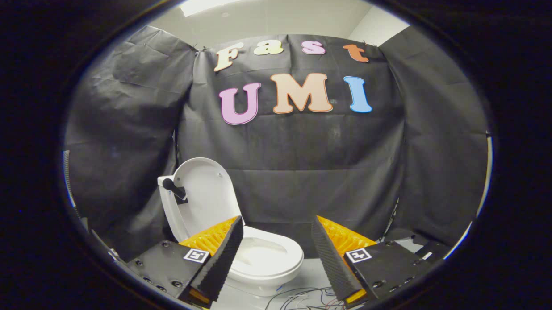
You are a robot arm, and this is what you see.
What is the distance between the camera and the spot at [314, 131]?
764 mm.
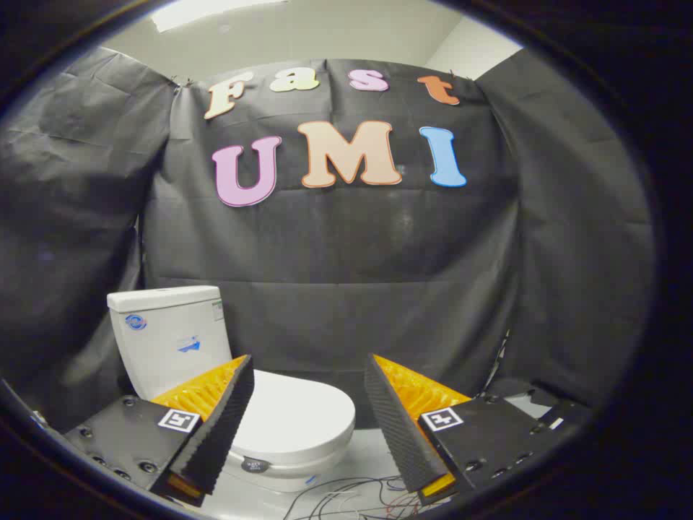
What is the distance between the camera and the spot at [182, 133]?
722 mm.
